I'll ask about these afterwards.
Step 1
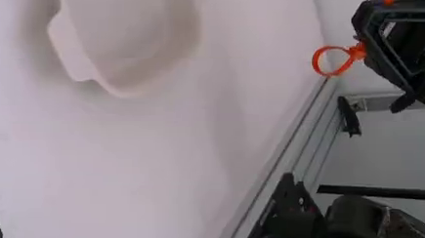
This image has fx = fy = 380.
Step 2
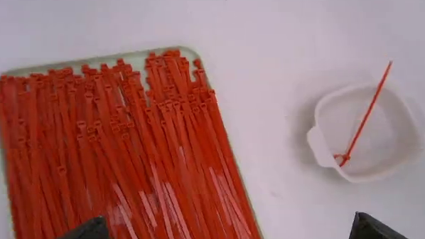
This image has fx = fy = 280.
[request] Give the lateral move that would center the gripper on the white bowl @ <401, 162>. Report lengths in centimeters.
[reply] right by 27.2
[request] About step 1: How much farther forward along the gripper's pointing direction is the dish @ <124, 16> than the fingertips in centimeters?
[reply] 34.4
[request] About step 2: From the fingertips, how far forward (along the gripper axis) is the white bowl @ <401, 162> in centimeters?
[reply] 29.8
